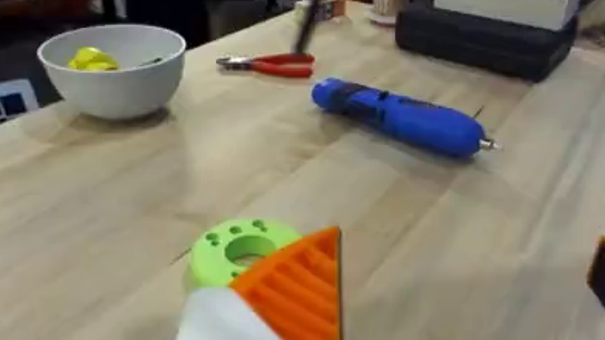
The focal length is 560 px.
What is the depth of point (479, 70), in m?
0.799
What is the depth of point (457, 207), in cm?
51.3
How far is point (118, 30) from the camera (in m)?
0.665
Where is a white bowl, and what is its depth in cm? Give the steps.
Position in the image: (111, 73)
Opposite edges: (47, 71), (182, 71)
Size in the image = 182 − 47 = 135 px
Real size ≈ 13.2 cm
Distance = focal length × real size / size in the image = 560 × 13.2 / 135 = 54.8 cm
